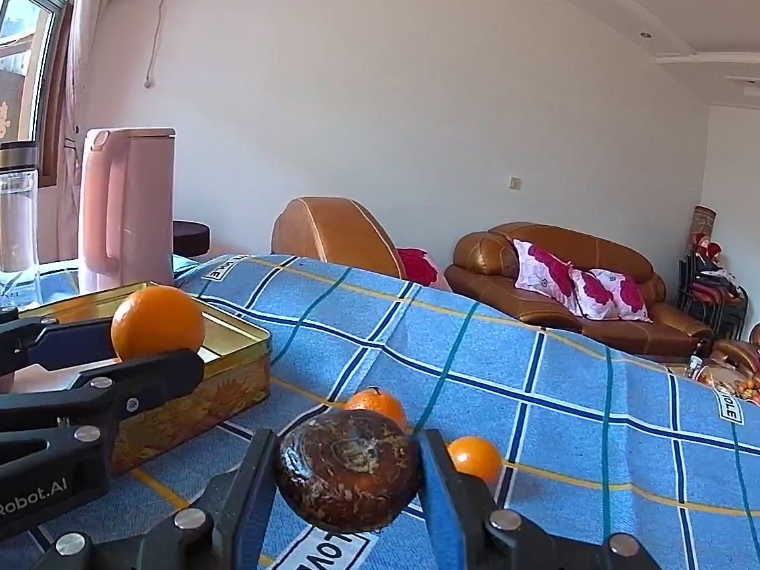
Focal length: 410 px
Sorting the dark purple fruit located at (347, 469) and the small orange fruit located at (158, 318) by pixel row counted from the top, largest first, which ends up first in the list: the small orange fruit located at (158, 318) or the dark purple fruit located at (347, 469)? The dark purple fruit
From the camera's view, which side of the small orange fruit located at (158, 318) faces away from the dark purple fruit located at (347, 469), left or right, so a sideways reach there won't hit the dark purple fruit located at (347, 469)? Left
If a person looks straight into the lens, is the dark purple fruit located at (347, 469) on their right side relative to the small orange fruit located at (158, 318)? No
If this image loads line by line from the top down, which of the dark purple fruit located at (347, 469) or the small orange fruit located at (158, 318) appears on screen first? The small orange fruit
